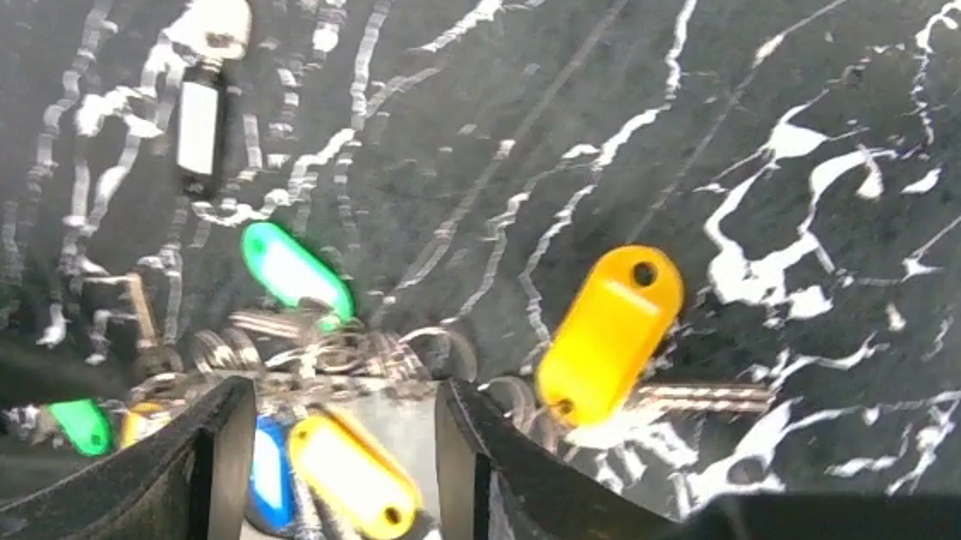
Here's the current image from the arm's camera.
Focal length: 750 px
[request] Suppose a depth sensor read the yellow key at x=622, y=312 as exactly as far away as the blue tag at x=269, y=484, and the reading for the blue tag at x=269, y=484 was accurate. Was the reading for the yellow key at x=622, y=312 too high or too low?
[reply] too high
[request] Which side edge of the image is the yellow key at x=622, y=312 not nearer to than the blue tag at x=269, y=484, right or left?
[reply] left
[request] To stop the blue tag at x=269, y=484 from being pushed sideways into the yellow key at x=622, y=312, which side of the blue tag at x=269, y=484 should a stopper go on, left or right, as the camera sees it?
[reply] right
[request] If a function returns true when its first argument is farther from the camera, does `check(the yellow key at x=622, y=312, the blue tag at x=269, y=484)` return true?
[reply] no
